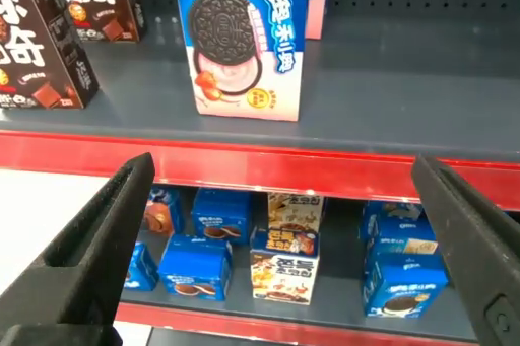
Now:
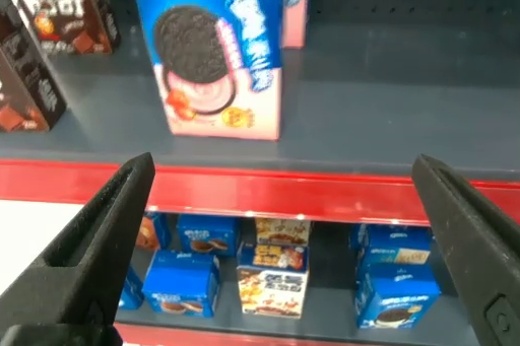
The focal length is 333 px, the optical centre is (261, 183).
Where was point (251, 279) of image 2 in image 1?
[263, 263]
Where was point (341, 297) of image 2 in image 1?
[350, 283]
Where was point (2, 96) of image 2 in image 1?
[43, 75]
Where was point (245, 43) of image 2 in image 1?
[272, 27]
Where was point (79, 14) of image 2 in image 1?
[111, 3]
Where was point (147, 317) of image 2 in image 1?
[161, 298]
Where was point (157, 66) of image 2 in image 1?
[189, 47]
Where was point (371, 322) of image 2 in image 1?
[378, 310]
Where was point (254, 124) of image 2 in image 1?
[276, 105]
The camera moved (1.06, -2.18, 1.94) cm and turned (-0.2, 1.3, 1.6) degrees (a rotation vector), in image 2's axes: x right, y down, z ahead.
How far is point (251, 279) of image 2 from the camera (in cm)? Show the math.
In image 1: (263, 263)
Lens distortion: small
Corrected for the turn = (263, 263) rotated by (0.2, -1.3, -1.6) degrees = (258, 262)
Disparity in y = 262 - 279 = -17 px
Pixels from centre = 262 - 183 = 79 px
Depth = (focal length × move down - pixels from centre × move ahead) / disparity = (333 × (-2.18) - 79 × 1.94) / (-17) = (-725.94 - 153.26) / (-17) = -879.2 / (-17) = 51.7 cm
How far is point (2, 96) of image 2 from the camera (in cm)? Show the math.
In image 1: (43, 75)
Lens distortion: too large to triangulate
Estimated depth ≈ 28.3 cm
